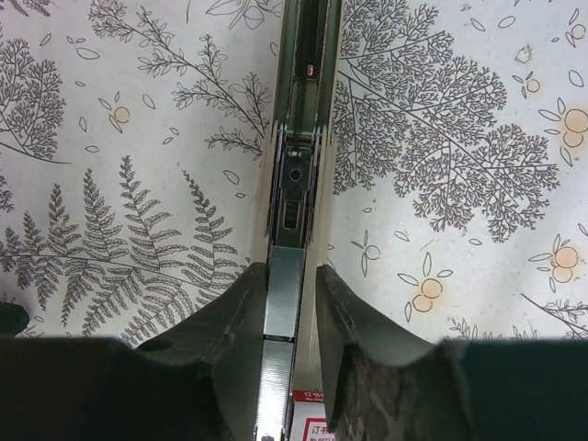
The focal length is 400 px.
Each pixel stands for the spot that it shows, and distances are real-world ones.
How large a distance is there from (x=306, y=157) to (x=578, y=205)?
124mm

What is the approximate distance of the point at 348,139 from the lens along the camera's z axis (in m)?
0.177

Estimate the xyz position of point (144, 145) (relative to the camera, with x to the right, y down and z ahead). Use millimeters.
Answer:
(-69, -34, 183)

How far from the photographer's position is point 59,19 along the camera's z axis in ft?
0.593

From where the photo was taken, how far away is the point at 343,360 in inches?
2.93

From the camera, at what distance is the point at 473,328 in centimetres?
18.0

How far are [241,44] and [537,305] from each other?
0.581 feet

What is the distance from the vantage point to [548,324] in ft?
0.585

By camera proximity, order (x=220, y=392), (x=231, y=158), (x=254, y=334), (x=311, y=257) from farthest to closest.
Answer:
(x=231, y=158) → (x=311, y=257) → (x=254, y=334) → (x=220, y=392)

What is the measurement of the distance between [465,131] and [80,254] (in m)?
0.186

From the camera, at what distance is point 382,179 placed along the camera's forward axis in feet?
0.583

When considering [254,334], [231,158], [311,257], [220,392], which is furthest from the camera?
[231,158]

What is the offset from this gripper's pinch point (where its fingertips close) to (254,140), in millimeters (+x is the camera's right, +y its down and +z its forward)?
(-17, -56, 31)

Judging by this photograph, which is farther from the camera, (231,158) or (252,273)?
(231,158)

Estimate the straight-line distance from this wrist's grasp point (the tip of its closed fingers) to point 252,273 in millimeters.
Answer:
22

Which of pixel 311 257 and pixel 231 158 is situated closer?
pixel 311 257

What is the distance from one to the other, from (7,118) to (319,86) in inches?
5.85

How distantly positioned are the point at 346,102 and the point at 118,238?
123 mm

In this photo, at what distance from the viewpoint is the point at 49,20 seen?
18.1 cm

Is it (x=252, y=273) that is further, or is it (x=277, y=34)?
(x=277, y=34)

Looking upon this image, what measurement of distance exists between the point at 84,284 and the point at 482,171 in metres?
0.192

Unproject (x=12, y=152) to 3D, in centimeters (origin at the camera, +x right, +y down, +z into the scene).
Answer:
(-13.4, -3.2, 18.6)

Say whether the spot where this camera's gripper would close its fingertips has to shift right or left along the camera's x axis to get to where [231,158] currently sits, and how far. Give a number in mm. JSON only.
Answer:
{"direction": "left", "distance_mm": 27}

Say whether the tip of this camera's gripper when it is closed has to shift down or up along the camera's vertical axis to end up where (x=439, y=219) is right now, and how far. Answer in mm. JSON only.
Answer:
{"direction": "up", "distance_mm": 21}

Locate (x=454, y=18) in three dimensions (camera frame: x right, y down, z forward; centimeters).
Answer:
(6.9, -8.7, 17.1)

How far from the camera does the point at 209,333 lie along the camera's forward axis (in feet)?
0.270

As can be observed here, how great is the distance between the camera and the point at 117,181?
7.27 inches
